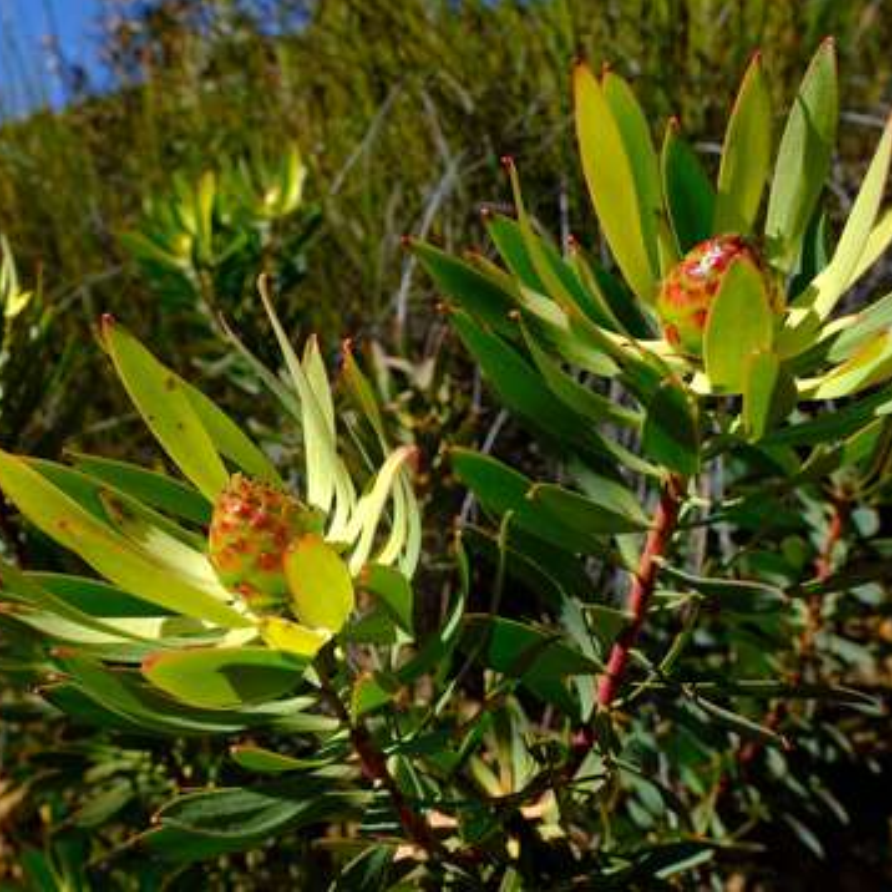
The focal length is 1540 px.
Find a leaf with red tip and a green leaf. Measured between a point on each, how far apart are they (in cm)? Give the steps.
Leaf with red tip: at (614, 185), depth ≈ 31.2 cm
Green leaf: at (103, 544), depth ≈ 27.8 cm
Offset across the image ≈ 12.0 cm
Depth offset = 31.2 - 27.8 = 3.4 cm
Straight-line distance = √(offset across the image² + depth offset²) = √(12.0² + 3.4²) = 12.5 cm
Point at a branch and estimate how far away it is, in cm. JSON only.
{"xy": [636, 614], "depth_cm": 35.1}
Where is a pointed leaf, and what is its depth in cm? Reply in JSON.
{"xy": [803, 158], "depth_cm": 32.0}
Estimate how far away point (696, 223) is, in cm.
33.6
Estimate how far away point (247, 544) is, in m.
0.306
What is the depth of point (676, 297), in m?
0.318
